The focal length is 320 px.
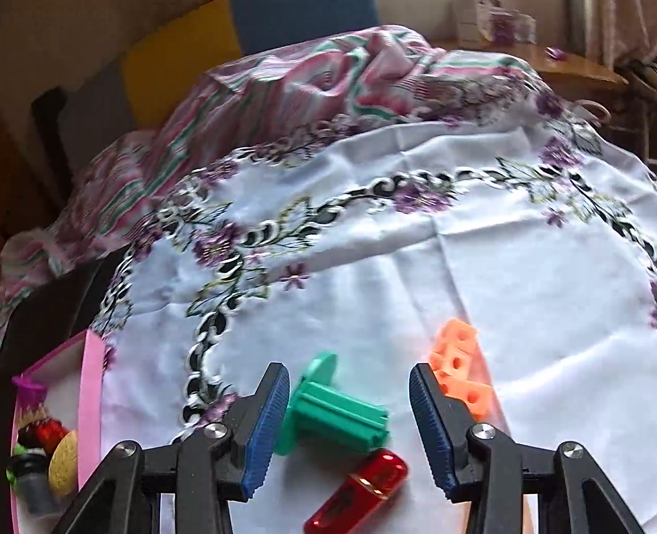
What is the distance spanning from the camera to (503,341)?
0.636ft

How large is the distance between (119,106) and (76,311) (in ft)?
2.327

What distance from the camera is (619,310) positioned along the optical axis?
17.2 cm

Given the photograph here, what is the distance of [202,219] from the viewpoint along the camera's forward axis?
39.3 cm

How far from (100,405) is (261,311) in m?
0.202

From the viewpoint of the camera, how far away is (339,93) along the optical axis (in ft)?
1.410

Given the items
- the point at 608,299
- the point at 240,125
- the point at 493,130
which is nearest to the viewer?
the point at 608,299

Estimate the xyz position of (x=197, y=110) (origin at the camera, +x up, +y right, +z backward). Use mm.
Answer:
(341, -287, -584)

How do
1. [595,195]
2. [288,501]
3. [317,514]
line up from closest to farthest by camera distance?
[317,514]
[288,501]
[595,195]

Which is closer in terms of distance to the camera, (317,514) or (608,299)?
(317,514)

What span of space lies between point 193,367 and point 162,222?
24.7 cm

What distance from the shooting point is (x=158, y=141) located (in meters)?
0.614

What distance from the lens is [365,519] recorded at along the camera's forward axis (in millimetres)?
130

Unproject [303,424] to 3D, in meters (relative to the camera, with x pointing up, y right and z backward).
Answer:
(-0.093, -0.016, -0.171)

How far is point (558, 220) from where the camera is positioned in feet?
0.812

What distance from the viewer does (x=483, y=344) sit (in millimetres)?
197

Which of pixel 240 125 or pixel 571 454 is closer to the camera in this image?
pixel 571 454

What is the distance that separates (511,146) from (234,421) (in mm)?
412

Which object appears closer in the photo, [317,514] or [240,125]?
[317,514]

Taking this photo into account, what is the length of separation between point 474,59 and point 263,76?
13.60 inches

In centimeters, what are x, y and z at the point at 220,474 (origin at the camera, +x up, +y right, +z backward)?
(-4.8, -2.7, -6.0)

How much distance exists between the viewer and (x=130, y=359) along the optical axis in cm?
26.8

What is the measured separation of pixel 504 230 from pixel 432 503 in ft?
0.765
